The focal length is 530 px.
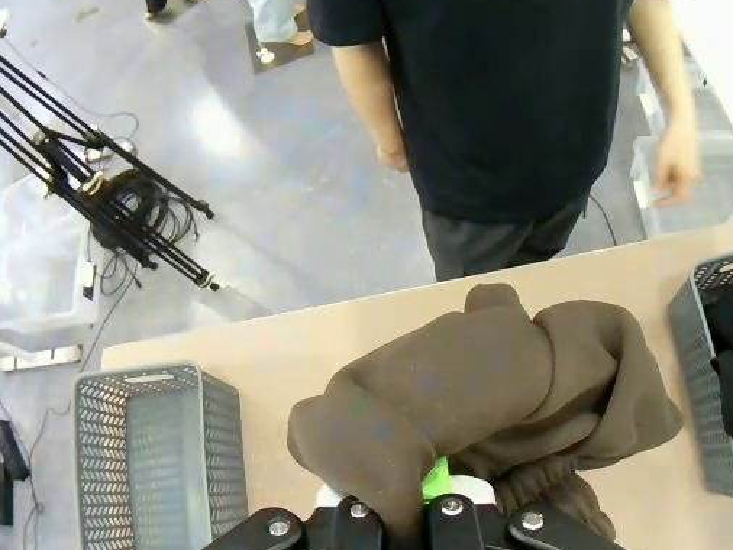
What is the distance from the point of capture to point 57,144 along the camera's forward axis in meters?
1.165

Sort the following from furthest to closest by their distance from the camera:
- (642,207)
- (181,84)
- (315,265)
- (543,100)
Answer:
(181,84) → (315,265) → (642,207) → (543,100)

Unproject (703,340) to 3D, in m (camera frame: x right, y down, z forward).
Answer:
(0.391, 0.076, 0.519)

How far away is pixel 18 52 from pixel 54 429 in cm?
263.4

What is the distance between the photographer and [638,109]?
1716mm

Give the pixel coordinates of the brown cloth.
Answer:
(488, 397)

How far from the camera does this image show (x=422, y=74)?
0.568 meters

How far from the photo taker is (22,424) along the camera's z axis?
5.987 ft

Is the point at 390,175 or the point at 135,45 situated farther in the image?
the point at 135,45

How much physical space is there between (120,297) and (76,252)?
1.010 ft

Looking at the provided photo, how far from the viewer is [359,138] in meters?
1.903

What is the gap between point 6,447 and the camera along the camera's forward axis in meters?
1.743

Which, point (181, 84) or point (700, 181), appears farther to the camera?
point (181, 84)

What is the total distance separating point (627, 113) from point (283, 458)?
5.657 ft

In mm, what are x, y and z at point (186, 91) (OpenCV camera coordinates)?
(-832, -838, 2211)

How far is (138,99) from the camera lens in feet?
7.467

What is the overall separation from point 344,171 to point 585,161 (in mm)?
1237

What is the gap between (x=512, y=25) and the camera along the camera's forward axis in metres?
0.481
